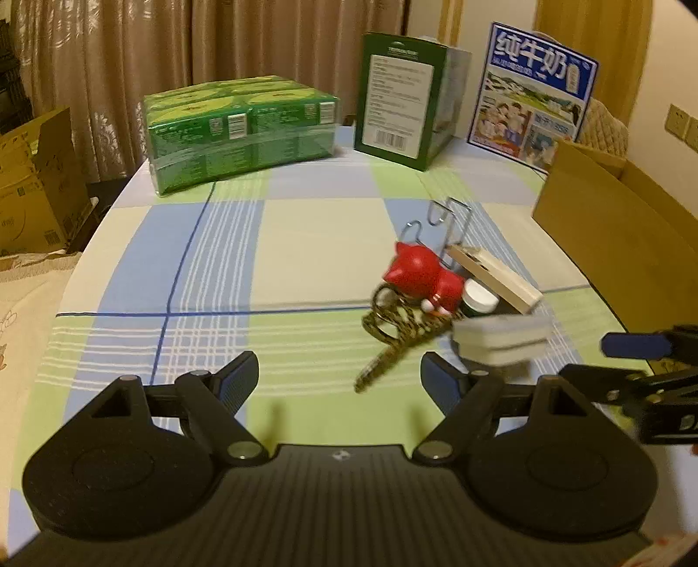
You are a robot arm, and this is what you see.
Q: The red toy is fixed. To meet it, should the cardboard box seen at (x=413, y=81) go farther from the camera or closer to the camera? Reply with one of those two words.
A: closer
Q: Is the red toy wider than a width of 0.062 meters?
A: no
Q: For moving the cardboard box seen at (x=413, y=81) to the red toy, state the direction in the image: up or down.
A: down
